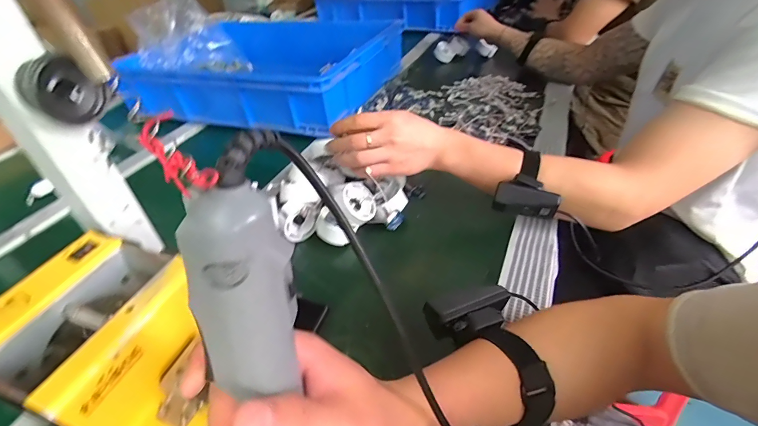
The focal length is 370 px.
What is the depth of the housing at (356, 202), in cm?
49.5
